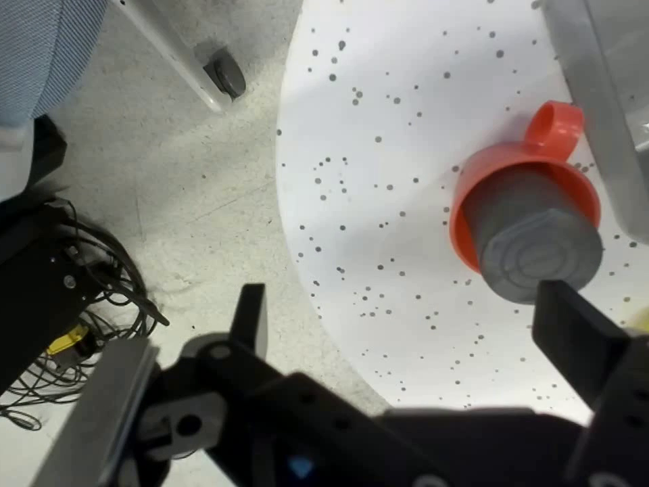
If I'm looking through this camera, how far away is the orange cup? Round it. Tell me briefly.

Maybe 20cm.

I want to know how far the speckled worktop at pixel (x=370, y=217) is from the spot at (x=243, y=109). Round it. Tell me briefly.

About 60cm apart.

Which is further into the scene, the spot at (x=420, y=235) or the spot at (x=122, y=408)? Answer in a sentence.

The spot at (x=420, y=235) is further away.

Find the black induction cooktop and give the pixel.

I can't find the black induction cooktop in this picture.

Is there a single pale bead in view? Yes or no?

no

